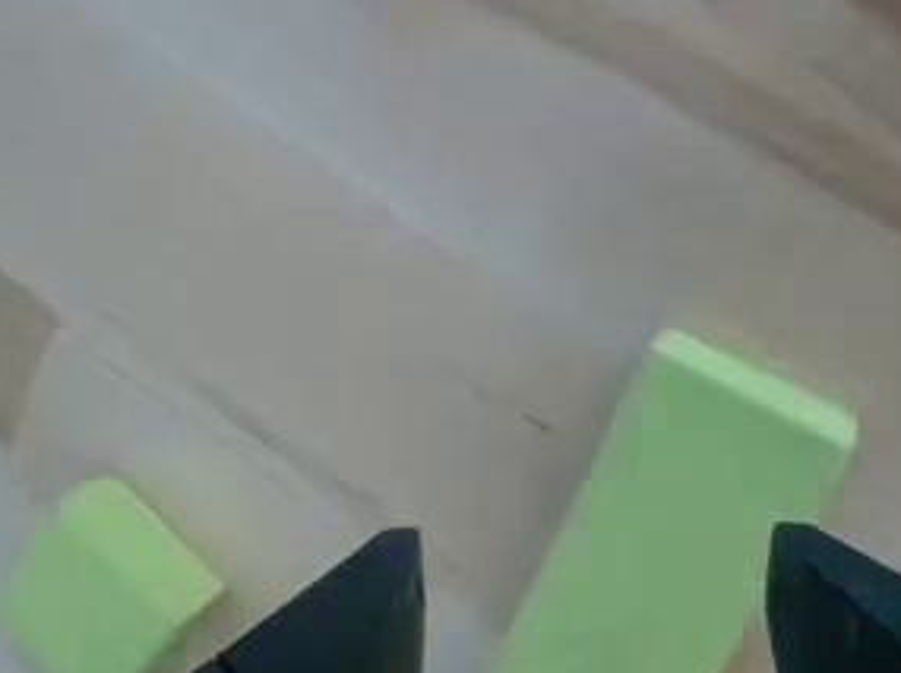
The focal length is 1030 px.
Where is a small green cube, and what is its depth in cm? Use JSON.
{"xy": [105, 586], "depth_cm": 18.5}
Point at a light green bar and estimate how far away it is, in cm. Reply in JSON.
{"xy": [671, 548], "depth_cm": 15.4}
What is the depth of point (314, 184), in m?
0.162
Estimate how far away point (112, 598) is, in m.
0.186
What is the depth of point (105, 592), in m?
0.186
